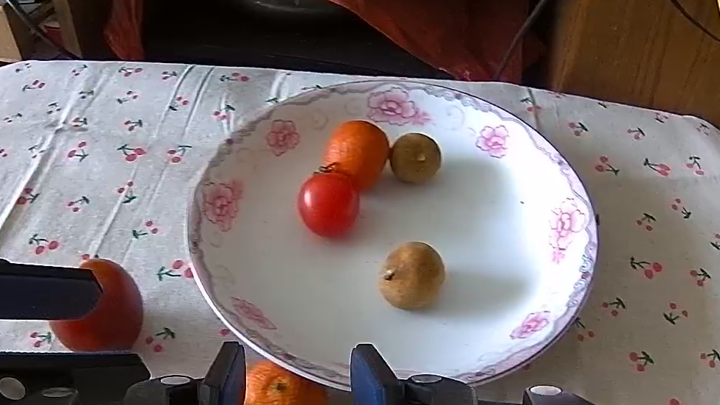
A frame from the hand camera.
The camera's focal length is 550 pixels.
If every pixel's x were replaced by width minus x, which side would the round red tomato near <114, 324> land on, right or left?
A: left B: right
B: right
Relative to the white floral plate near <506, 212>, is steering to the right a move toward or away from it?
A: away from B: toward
B: toward
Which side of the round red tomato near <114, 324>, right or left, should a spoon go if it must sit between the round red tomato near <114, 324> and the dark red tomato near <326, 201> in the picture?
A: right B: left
A: right
